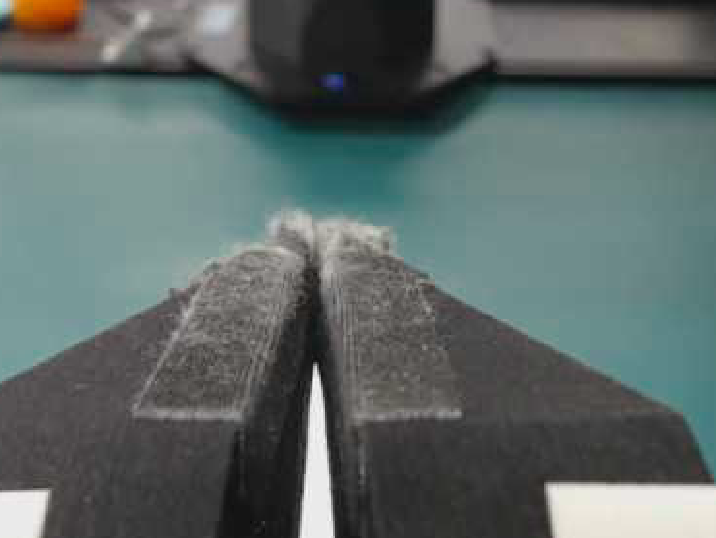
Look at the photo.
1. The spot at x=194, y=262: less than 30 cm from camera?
no
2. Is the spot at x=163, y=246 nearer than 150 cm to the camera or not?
yes
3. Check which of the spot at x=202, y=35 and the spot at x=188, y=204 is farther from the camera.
the spot at x=202, y=35
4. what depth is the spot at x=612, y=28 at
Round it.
84 cm
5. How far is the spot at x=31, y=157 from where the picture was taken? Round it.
70 cm
